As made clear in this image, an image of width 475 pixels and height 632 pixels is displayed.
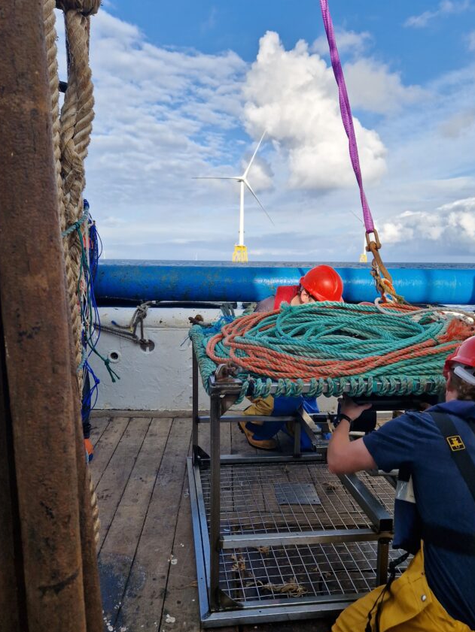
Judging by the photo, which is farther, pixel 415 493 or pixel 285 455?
pixel 285 455

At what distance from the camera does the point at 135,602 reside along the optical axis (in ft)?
6.02

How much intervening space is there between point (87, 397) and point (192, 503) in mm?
1106

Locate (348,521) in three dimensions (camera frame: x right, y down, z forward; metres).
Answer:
(0.60, 1.10, 2.42)

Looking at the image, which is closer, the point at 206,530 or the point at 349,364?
the point at 349,364

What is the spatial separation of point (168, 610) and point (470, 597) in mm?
1136

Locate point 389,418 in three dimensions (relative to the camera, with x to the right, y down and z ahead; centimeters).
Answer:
(133, 90, 395)

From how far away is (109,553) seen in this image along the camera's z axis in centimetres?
213

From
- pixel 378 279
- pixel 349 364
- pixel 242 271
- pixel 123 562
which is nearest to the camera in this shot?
pixel 349 364

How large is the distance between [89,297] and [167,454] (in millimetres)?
1389

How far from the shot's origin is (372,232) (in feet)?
9.97

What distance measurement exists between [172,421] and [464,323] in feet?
8.33

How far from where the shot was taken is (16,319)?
731 millimetres

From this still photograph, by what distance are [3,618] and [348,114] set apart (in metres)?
3.04

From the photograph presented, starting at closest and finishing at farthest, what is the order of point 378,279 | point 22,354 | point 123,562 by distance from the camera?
point 22,354 → point 123,562 → point 378,279

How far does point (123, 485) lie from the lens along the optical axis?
2.77 meters

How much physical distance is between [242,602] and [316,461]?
1.38 metres

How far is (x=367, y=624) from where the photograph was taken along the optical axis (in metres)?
1.48

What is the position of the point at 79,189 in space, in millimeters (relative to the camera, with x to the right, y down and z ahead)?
(-487, -390, 1373)

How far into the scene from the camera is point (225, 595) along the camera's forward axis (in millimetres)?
1760

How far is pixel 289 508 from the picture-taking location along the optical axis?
8.25 feet

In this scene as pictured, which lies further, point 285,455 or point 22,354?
point 285,455

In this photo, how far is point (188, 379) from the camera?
3.96 m
